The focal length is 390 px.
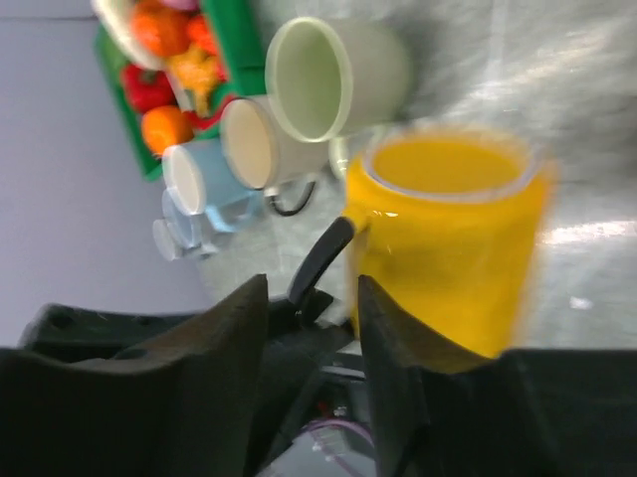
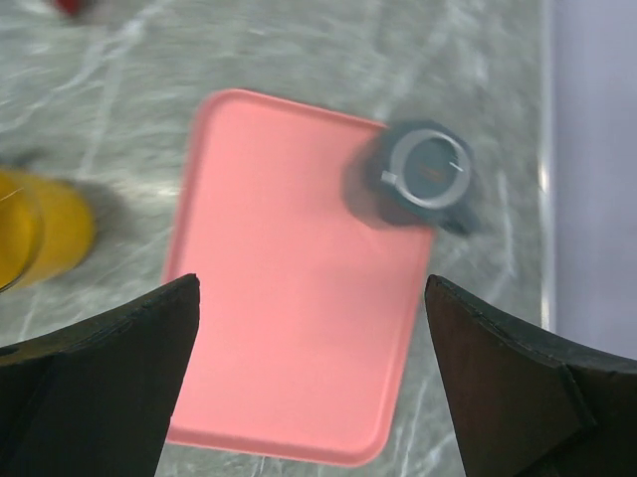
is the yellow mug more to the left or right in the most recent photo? Left.
